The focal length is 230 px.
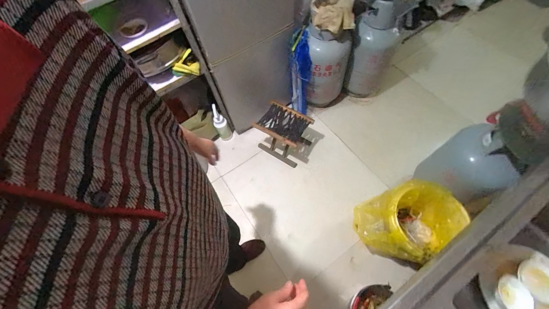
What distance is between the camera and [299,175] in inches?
59.37

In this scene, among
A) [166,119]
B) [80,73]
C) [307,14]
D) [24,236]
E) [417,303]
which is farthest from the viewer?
[307,14]

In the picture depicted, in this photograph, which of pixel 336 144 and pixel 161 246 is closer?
pixel 161 246

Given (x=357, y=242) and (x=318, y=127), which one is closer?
(x=357, y=242)

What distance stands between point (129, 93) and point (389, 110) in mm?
1775

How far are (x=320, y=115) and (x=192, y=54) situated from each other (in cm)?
95.4

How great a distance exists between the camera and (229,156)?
5.267ft

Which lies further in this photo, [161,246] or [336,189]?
[336,189]

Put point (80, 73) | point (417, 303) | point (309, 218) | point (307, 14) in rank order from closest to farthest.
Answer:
point (80, 73), point (417, 303), point (307, 14), point (309, 218)

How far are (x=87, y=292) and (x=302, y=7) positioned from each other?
4.536 feet

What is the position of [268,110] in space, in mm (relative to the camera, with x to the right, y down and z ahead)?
(-34, -266, 1420)

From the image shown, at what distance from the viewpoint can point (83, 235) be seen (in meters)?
0.17

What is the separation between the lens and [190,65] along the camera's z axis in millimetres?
1084

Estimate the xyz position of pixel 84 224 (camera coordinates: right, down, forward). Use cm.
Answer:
(-14.2, 5.2, 17.6)

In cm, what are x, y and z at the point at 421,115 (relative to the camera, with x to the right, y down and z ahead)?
(102.1, -26.9, 162.9)

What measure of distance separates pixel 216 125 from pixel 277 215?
68.9 centimetres

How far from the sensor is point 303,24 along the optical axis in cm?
129.2

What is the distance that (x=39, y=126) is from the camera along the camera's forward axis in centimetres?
16.5

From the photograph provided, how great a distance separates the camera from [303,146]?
61.49 inches

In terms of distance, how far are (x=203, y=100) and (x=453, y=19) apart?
7.566 feet

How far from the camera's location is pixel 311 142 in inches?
62.70

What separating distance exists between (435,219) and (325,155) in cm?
69.6

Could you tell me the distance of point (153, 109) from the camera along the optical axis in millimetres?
282
